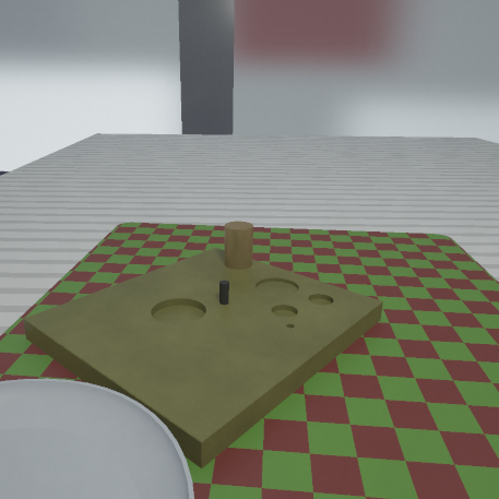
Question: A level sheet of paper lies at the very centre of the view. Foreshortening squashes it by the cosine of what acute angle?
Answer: roughly 70°

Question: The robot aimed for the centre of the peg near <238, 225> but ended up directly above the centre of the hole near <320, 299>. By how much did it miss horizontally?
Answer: roughly 9 cm

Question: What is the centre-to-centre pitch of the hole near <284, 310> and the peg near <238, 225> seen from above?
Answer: roughly 9 cm

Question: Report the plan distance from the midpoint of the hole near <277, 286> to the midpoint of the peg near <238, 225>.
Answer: roughly 6 cm

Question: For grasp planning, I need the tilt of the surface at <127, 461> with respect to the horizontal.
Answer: roughly 20°

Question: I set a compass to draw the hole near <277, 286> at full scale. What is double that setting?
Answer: roughly 3 cm

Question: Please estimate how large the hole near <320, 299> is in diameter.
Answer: roughly 2 cm

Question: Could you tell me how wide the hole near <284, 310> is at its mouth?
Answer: roughly 2 cm

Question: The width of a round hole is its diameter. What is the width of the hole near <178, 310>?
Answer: roughly 4 cm

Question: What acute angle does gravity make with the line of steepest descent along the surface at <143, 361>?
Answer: roughly 90°

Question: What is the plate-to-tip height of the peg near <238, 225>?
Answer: roughly 4 cm

